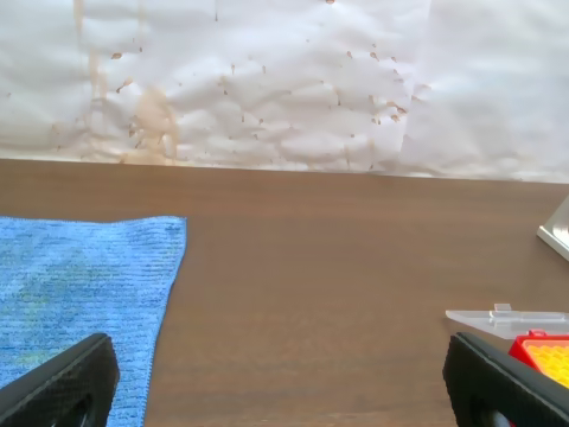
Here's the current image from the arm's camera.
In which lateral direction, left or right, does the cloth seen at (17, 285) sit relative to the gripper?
That's left.
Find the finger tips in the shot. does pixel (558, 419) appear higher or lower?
Pixel (558, 419) is lower in the shot.
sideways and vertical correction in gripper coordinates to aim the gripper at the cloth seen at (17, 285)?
Go 24.3 cm to the left and 13.6 cm down.
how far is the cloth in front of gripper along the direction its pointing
It's 19.3 cm.
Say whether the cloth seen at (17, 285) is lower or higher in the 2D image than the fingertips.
In the 2D image, the cloth seen at (17, 285) appears higher than the fingertips.
